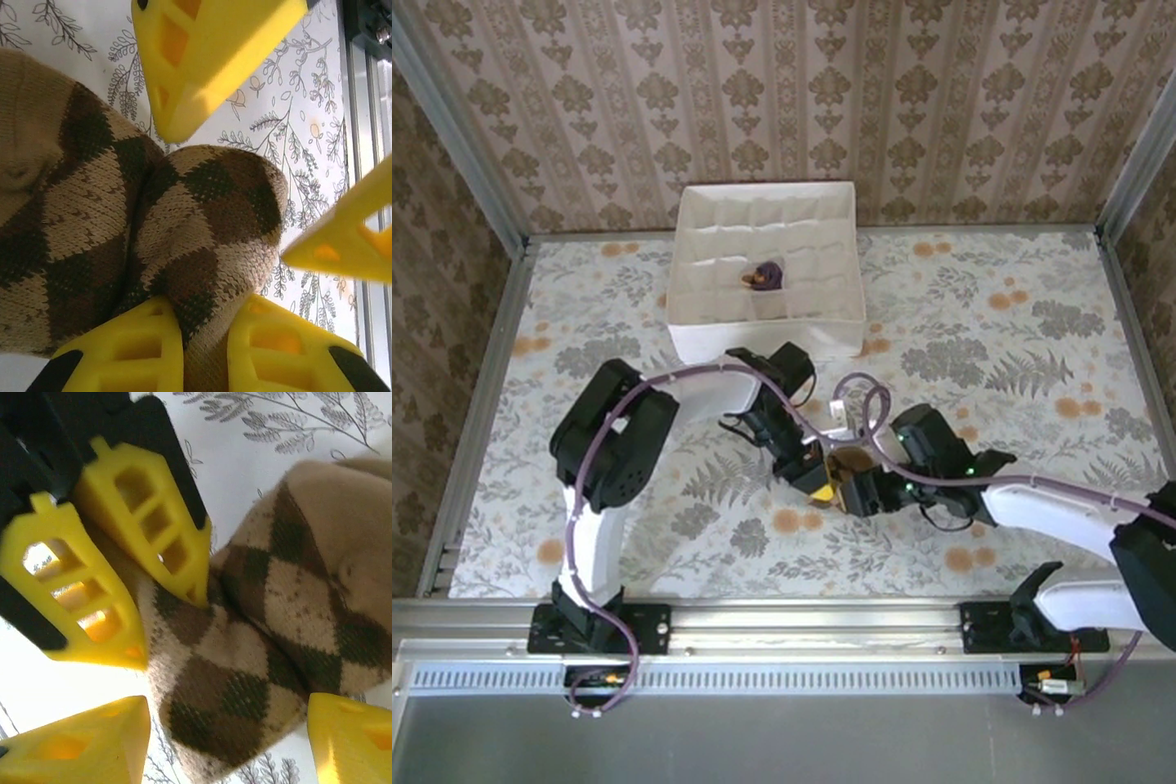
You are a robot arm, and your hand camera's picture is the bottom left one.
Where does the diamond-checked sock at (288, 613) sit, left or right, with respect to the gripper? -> right
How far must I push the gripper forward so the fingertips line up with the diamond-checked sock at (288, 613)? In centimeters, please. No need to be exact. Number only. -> 2
